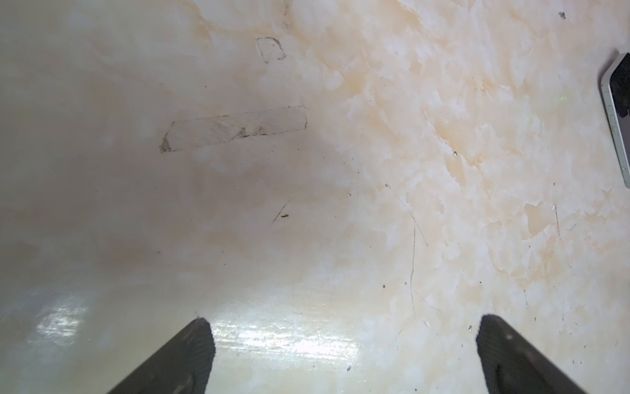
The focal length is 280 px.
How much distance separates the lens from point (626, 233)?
0.317 metres

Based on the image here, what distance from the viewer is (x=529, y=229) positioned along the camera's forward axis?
236 millimetres

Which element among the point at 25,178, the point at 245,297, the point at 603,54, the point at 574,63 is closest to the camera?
the point at 25,178

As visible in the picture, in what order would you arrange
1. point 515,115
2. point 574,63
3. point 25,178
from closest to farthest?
point 25,178
point 515,115
point 574,63

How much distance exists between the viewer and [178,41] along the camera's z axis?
12.8 cm

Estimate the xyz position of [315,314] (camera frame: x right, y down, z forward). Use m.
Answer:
(0.001, 0.060, 0.161)

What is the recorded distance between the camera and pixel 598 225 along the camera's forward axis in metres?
0.286

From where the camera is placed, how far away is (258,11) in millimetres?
140

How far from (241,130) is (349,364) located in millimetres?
138

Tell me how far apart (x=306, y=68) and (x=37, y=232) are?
129 mm

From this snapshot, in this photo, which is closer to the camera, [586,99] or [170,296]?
[170,296]

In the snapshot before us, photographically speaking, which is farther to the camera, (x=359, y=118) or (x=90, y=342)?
(x=359, y=118)

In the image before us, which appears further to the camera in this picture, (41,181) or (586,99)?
(586,99)

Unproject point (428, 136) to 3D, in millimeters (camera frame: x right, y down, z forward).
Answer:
(79, -39, 186)

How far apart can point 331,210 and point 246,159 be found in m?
0.053

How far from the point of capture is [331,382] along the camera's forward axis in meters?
0.167

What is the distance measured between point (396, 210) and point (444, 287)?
69 millimetres

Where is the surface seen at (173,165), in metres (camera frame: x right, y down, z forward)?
(-0.061, -0.014, 0.131)

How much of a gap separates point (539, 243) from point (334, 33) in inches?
9.81

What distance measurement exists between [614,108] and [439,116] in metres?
0.264

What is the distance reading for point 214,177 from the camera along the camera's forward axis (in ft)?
0.451

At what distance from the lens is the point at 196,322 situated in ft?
0.308

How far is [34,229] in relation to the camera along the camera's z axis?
0.116 meters
